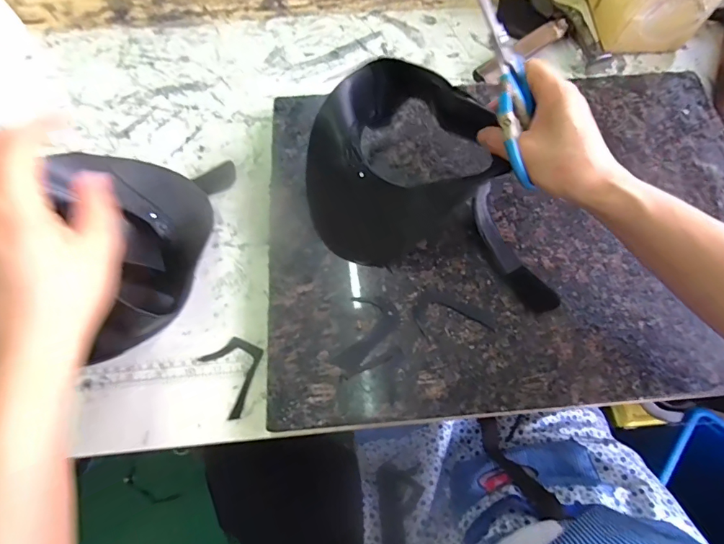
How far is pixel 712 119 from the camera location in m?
0.461

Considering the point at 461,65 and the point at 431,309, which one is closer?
the point at 431,309

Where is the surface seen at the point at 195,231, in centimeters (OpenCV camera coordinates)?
(-15.3, -3.8, 40.5)

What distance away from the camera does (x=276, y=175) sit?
45.6cm

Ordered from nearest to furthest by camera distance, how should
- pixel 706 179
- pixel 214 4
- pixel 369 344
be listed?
pixel 369 344
pixel 706 179
pixel 214 4

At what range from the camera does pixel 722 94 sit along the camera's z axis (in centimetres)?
48.3

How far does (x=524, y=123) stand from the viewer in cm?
33.7

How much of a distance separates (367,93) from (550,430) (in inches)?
18.07

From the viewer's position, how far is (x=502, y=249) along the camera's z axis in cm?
41.0

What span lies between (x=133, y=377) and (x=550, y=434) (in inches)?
18.67

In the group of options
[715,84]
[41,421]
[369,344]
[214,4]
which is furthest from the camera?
[214,4]

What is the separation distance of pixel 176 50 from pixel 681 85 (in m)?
0.628

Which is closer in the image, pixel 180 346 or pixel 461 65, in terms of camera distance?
pixel 180 346

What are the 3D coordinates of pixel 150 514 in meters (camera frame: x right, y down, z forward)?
(-0.526, 0.602, 1.138)

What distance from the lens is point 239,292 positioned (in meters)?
0.437

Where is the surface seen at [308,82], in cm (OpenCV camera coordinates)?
(-6.5, -23.5, 52.3)

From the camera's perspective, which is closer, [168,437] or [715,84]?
[168,437]

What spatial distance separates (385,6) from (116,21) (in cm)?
37.2

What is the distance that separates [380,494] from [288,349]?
0.259 meters

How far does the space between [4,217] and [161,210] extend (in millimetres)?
195

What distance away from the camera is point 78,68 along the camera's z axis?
558 mm

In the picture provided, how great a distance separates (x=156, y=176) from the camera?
17.85 inches

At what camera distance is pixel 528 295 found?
39.6 centimetres
